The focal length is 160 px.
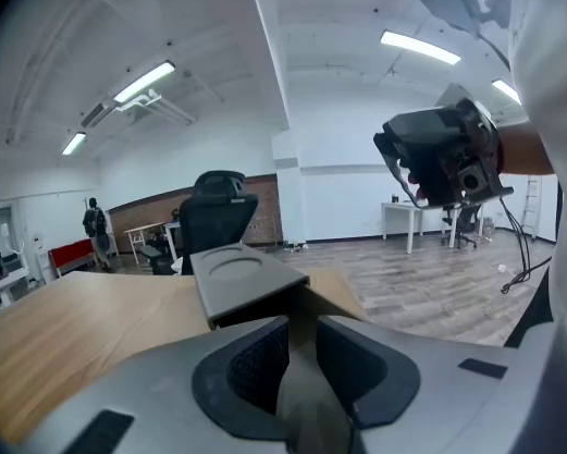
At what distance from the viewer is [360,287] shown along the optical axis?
1501 mm

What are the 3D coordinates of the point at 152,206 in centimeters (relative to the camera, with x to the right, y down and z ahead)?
(-321.9, -54.0, 357.5)

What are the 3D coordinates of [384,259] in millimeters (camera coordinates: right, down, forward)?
(1436, 458, 2054)

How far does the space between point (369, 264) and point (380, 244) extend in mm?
952

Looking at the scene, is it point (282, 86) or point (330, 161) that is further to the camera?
point (330, 161)

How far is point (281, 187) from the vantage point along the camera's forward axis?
2.932 m

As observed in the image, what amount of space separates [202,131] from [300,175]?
2.220 meters

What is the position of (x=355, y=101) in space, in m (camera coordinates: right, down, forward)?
(1.253, -2.347, 2.478)

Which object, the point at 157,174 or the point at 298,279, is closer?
the point at 298,279

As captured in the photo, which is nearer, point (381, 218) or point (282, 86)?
point (282, 86)

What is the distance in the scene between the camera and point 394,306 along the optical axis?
3.627 feet

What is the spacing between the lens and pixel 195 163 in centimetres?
319.1

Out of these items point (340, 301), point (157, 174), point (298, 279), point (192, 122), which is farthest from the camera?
point (157, 174)

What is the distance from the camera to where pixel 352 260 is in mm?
2207

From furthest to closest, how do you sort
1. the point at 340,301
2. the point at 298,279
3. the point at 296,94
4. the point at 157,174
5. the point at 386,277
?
the point at 157,174 → the point at 296,94 → the point at 386,277 → the point at 340,301 → the point at 298,279

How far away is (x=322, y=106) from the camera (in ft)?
8.492

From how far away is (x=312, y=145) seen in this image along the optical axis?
9.136 feet

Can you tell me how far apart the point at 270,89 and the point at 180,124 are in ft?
8.773

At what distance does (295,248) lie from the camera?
2.975 meters

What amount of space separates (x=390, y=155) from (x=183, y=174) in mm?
4017

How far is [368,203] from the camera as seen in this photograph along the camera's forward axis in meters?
2.911

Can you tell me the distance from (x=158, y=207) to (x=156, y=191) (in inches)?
15.31

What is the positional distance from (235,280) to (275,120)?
2.682 metres
